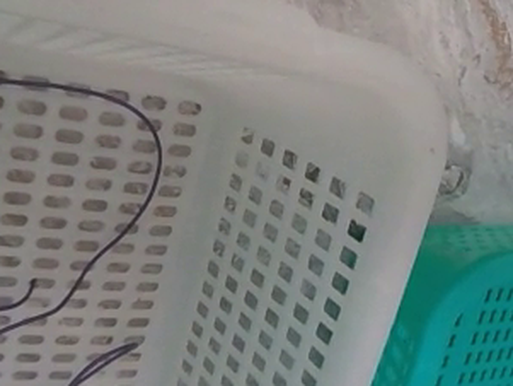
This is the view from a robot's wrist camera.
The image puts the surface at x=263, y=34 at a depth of 17.4 cm.
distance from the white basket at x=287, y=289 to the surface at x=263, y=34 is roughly 12.0 cm
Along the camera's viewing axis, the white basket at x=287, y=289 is 26.4 cm out.
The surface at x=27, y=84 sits 25.1 cm from the camera.
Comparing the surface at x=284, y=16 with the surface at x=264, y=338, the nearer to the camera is the surface at x=284, y=16.
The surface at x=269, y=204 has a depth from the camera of 27.0 cm.
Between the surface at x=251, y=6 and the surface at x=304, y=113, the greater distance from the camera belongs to the surface at x=304, y=113.
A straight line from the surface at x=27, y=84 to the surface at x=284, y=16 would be 11.9 cm long.
